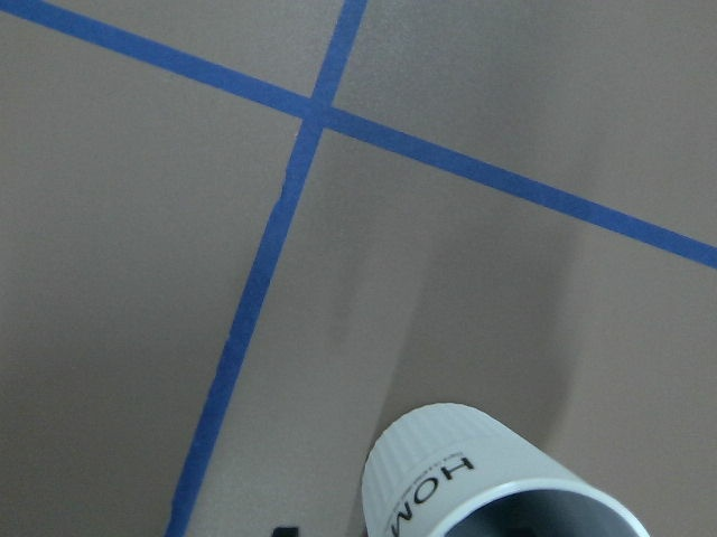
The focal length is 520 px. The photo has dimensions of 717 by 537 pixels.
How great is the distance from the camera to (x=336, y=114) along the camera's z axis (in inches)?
9.22

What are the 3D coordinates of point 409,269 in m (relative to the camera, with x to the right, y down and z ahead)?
(0.023, 0.001, 0.239)

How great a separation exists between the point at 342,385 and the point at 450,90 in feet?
0.476

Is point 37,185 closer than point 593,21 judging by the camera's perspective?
Yes

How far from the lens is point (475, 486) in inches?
6.06

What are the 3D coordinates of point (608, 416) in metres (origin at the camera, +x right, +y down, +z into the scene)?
(0.120, 0.072, 0.250)

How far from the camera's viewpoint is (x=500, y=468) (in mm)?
161

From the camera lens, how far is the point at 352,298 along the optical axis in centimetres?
23.6

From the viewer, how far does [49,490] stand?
221 mm

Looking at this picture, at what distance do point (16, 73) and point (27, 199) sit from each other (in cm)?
5.4

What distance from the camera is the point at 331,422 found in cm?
23.5

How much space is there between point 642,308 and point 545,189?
0.076m

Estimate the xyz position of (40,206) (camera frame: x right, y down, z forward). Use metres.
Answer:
(-0.136, -0.026, 0.220)

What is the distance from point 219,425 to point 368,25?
0.631 feet

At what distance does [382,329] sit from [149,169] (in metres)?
0.125

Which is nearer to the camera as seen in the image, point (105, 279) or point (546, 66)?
point (105, 279)

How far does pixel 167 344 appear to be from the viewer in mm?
227

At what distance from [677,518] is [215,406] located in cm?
23.0

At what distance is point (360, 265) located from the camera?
0.236 meters

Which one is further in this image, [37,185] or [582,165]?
[582,165]

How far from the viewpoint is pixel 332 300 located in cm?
23.5
